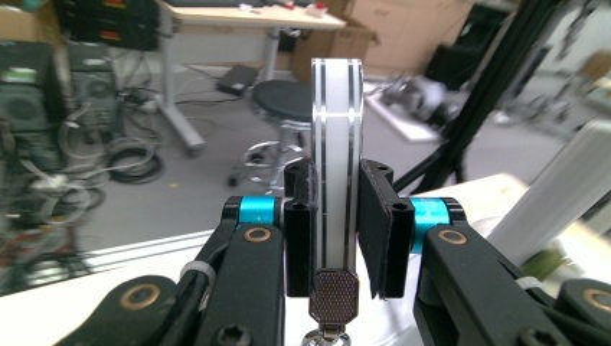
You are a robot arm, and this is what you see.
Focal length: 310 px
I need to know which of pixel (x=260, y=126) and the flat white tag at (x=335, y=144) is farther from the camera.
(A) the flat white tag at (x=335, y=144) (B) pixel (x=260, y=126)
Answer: (B) pixel (x=260, y=126)
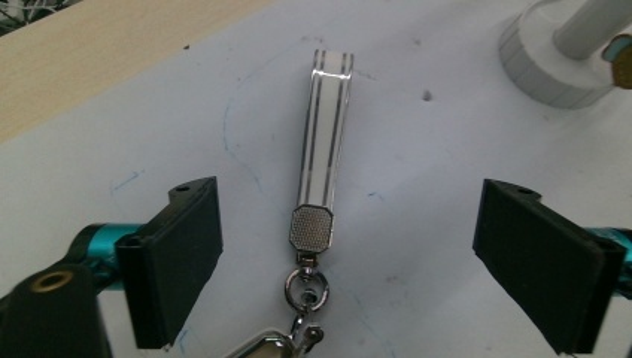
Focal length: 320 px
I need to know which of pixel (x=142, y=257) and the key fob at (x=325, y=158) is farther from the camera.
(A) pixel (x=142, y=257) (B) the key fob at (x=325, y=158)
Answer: (B) the key fob at (x=325, y=158)
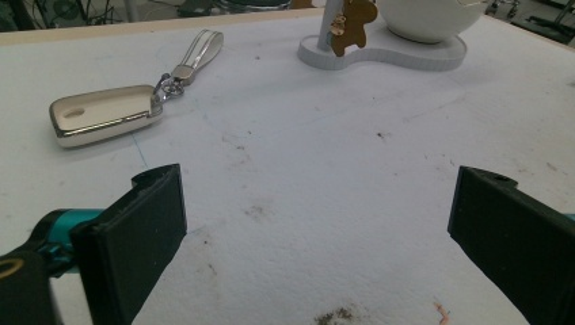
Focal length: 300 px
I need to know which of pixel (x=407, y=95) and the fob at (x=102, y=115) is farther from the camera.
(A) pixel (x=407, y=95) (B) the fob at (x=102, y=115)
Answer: (A) pixel (x=407, y=95)
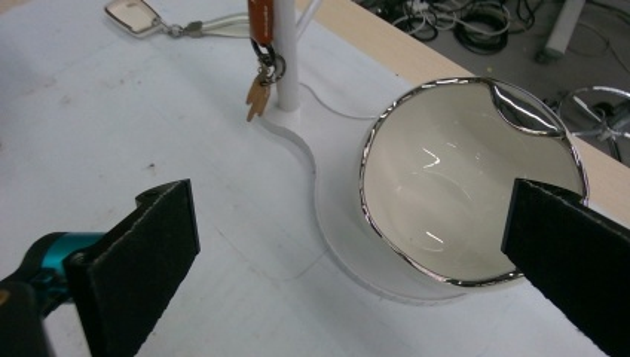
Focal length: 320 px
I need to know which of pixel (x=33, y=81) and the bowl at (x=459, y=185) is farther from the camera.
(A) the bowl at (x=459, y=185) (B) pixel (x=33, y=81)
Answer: (B) pixel (x=33, y=81)
